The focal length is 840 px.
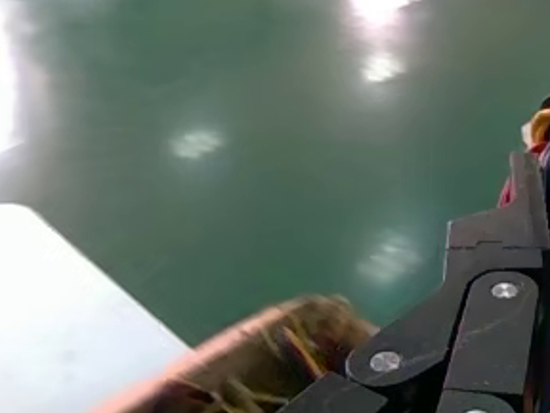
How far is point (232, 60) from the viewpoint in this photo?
339.7 cm

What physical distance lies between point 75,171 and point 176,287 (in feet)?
2.219

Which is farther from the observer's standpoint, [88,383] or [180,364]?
[88,383]

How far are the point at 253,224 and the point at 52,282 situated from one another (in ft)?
4.409

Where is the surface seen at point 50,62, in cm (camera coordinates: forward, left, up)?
(342.9, 81.0, 54.9)

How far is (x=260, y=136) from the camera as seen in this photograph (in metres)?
2.923

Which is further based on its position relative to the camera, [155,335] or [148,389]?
[155,335]

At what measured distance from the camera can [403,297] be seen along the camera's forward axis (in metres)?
2.216

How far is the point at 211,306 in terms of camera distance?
225.3cm

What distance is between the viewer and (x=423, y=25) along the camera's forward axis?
357.5cm

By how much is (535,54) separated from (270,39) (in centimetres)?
110.0

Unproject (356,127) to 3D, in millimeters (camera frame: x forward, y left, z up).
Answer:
(2935, -287, 278)

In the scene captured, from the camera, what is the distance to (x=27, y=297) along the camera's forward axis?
1.185 meters

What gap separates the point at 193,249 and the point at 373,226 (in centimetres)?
50.4

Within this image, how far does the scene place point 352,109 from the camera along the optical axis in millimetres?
3034

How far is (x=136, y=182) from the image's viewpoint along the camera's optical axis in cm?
273.8

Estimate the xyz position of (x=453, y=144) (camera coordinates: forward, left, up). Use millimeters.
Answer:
(2801, -606, 213)

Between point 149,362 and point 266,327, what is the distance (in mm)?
404

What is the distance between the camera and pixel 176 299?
229.3 centimetres

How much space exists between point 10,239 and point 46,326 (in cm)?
19.8
